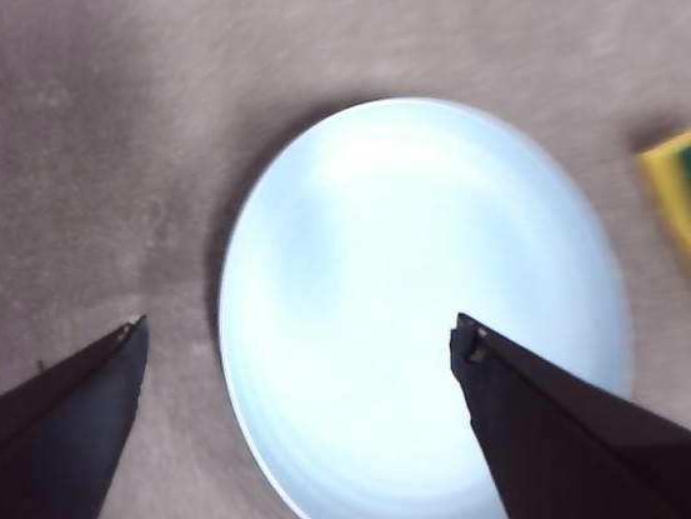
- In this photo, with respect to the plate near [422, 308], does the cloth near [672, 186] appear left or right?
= right
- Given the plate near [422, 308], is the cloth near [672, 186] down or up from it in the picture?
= up
